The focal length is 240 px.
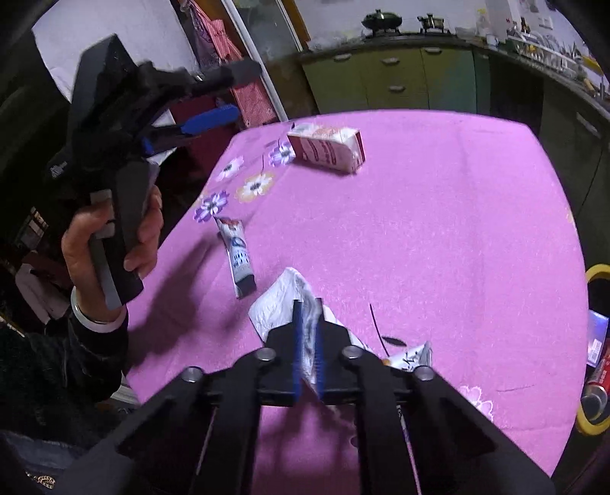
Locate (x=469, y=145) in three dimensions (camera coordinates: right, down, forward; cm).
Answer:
(21.9, -14.2, 23.5)

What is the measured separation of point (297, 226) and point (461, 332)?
0.624 ft

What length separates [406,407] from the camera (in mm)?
63

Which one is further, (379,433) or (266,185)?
(266,185)

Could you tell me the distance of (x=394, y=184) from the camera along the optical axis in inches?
9.58

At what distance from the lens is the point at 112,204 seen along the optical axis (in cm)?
12.2

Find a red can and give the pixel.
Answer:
(599, 381)

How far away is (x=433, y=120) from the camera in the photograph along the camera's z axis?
0.928 feet

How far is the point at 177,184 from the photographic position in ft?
3.915

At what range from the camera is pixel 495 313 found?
129mm

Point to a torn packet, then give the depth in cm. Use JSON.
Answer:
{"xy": [412, 356], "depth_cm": 13.9}

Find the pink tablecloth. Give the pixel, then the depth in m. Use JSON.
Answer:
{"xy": [439, 229], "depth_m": 0.192}

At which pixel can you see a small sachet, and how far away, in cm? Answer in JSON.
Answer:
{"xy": [238, 253], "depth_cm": 23.8}

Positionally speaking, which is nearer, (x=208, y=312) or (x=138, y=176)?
(x=138, y=176)

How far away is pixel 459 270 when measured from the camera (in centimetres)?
16.2

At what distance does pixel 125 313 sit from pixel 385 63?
71.91 inches

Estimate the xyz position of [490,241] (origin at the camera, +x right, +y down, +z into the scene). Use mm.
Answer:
(165, -8, 163)

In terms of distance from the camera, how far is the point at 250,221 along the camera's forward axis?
0.290 m

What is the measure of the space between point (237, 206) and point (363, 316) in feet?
0.772

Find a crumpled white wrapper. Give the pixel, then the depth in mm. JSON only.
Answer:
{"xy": [282, 297], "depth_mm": 190}

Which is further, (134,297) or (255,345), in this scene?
(255,345)

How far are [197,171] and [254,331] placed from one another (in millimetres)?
1253
